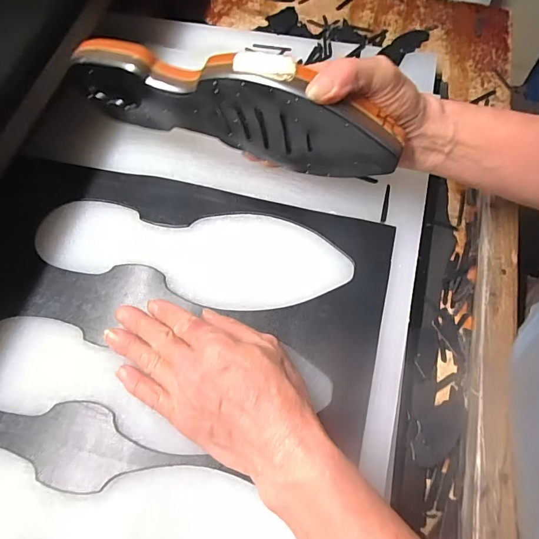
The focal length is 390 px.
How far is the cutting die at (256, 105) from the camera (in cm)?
33.1
